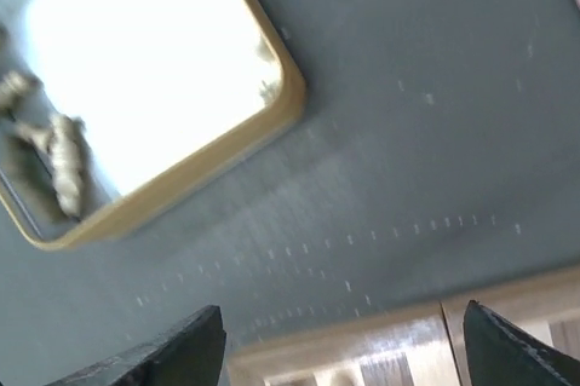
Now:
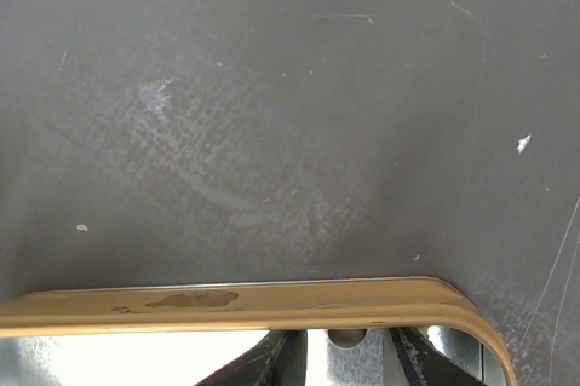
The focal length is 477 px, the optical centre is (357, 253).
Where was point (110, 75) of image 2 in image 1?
out of view
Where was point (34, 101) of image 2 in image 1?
out of view
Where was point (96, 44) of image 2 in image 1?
out of view
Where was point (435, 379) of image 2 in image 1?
on the gripper
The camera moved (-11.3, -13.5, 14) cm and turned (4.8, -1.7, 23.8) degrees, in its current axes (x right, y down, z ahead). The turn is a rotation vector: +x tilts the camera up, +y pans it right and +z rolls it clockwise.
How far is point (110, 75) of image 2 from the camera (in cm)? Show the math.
Same point in image 1: out of view, so can't triangulate
Depth ≈ 16.7 cm
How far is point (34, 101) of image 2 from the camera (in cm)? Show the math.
Same point in image 1: out of view, so can't triangulate
Depth ≈ 17.0 cm
